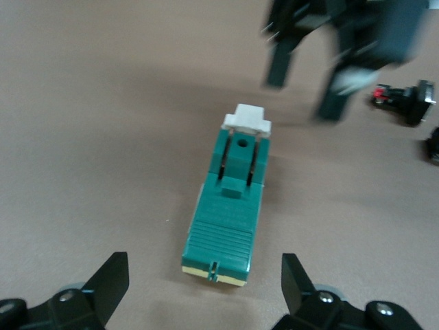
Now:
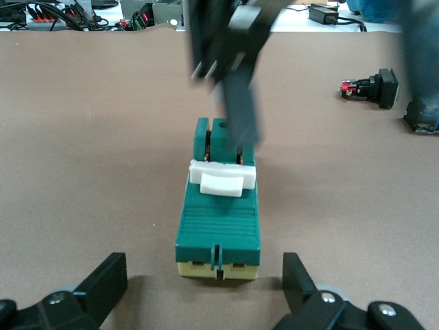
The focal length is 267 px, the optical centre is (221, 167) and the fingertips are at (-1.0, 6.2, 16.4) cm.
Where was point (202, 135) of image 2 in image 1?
[219, 152]
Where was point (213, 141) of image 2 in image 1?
[229, 159]
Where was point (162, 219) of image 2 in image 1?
[175, 216]
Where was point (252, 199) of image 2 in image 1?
[251, 223]
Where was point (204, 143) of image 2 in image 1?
[220, 159]
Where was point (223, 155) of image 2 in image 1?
[236, 171]
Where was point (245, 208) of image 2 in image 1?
[244, 231]
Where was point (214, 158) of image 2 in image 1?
[228, 172]
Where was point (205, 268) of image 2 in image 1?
[204, 272]
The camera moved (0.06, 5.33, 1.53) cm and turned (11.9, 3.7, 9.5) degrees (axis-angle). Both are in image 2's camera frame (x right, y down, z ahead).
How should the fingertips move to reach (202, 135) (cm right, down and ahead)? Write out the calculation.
Match in image 1: (219, 152)
Lens distortion: small
Corrected for the turn = (219, 152) rotated by (-11.9, -3.7, -9.5) degrees = (204, 210)
Disparity in y = 210 - 135 = 75 px
Pixels from centre = 210 - 167 = 43 px
Depth = (focal length · move down - pixels from centre · move ahead) / disparity = (267 · 5.33 - 43 · 1.53) / 75 = (1423.11 - 65.79) / 75 = 1357.32 / 75 = 18.1 cm
Right of the camera = (x - centre x) · depth / focal length = (202 - 221) · 18.1 / 267 = -1.3 cm
Down from the camera = (y - centre y) · depth / focal length = (135 - 167) · 18.1 / 267 = -2.2 cm
Offset = (right, down, depth) - fingertips = (-1.3, -2.2, 18.1) - (-1.0, 6.2, 16.4) = (-0.3, -8.4, 1.7) cm
Between the fingers? no
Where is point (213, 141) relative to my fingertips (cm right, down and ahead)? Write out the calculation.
Match in image 1: (229, 159)
Lens distortion: small
Corrected for the turn = (229, 159) rotated by (-11.9, -3.7, -9.5) degrees = (215, 215)
Disparity in y = 215 - 141 = 74 px
Pixels from centre = 215 - 167 = 48 px
Depth = (focal length · move down - pixels from centre · move ahead) / disparity = (267 · 5.33 - 48 · 1.53) / 74 = (1423.11 - 73.44) / 74 = 1349.67 / 74 = 18.2 cm
Right of the camera = (x - centre x) · depth / focal length = (213 - 221) · 18.2 / 267 = -0.5 cm
Down from the camera = (y - centre y) · depth / focal length = (141 - 167) · 18.2 / 267 = -1.8 cm
Offset = (right, down, depth) - fingertips = (-0.5, -1.8, 18.2) - (-1.0, 6.2, 16.4) = (0.5, -8.0, 1.8) cm
Between the fingers? no
